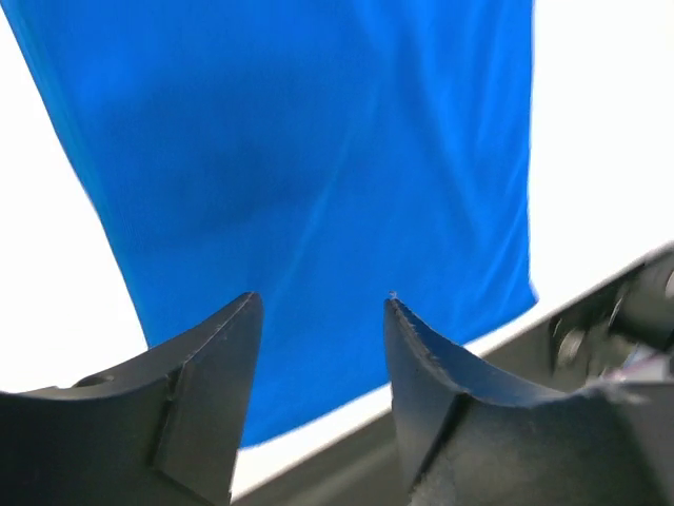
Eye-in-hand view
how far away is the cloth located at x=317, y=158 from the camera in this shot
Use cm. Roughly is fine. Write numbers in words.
Twenty-four centimetres
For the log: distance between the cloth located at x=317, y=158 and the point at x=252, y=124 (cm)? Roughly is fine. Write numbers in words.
Four centimetres
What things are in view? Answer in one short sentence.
A blue cloth on a white surface, two dark gripper fingers, and some blurry dark items in the background are in view.
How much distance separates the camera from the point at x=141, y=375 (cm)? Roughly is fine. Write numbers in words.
Eight centimetres
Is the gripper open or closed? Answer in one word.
Open
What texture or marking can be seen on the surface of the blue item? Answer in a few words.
Soft creases and wrinkles
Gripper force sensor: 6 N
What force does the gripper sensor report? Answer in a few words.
6 N
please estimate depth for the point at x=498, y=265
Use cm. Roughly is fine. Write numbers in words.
Thirty-three centimetres
